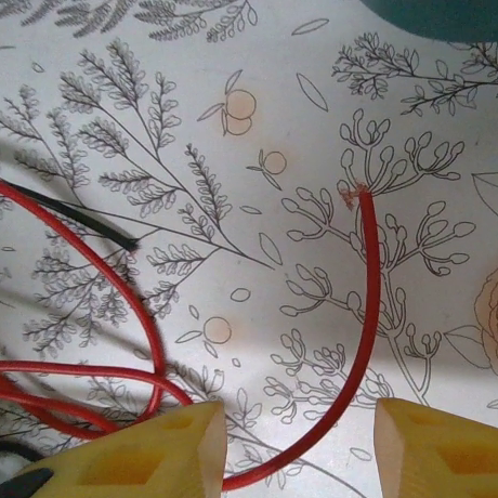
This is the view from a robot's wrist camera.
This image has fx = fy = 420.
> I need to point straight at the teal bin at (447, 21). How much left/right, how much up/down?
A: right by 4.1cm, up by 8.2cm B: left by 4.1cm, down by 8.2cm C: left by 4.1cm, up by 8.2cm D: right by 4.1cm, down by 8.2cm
A
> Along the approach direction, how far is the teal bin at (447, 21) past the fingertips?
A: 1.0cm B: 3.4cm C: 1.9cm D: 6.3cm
D
